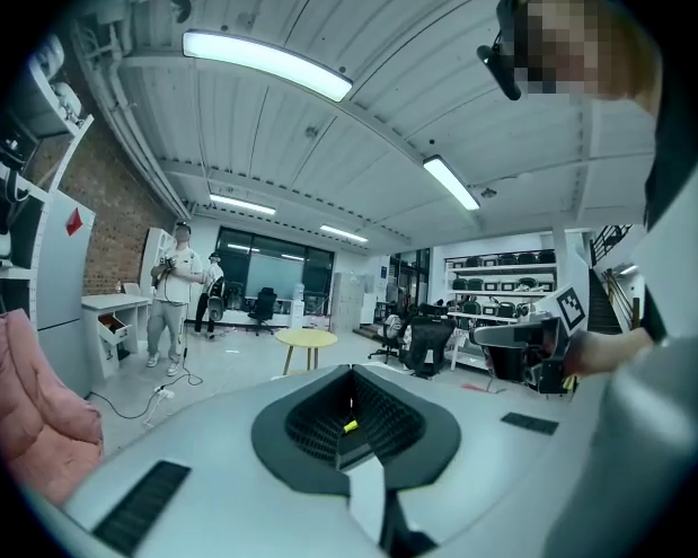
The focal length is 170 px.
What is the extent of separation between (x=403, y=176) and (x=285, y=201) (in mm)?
2022

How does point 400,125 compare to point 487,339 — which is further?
point 400,125

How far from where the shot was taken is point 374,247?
16.854 ft

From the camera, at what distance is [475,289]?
272.6 cm

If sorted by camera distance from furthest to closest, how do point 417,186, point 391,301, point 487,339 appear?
point 391,301
point 417,186
point 487,339

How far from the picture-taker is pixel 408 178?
2.202m

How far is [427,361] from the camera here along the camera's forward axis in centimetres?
175.4

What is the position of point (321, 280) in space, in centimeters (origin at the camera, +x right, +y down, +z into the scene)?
(-84.8, 3.6, 529.3)

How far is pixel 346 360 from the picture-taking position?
9.672ft

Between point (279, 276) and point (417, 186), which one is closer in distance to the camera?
point (417, 186)

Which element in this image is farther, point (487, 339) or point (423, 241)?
point (423, 241)

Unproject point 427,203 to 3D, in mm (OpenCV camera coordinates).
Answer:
(1407, -1354, 2740)

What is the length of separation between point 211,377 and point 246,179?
300.1 cm

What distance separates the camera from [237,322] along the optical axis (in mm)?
3886

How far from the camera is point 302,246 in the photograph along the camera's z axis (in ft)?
16.909

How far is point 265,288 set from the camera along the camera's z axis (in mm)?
4288

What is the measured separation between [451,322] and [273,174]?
10.851ft

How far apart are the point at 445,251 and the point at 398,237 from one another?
2254 mm

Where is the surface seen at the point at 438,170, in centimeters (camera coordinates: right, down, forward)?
(95.1, -116.4, 152.4)

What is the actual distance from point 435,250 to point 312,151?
16.203 feet

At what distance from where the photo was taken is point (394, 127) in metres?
1.416

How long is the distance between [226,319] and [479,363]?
570.4cm

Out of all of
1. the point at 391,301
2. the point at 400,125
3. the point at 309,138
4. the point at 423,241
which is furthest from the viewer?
the point at 391,301
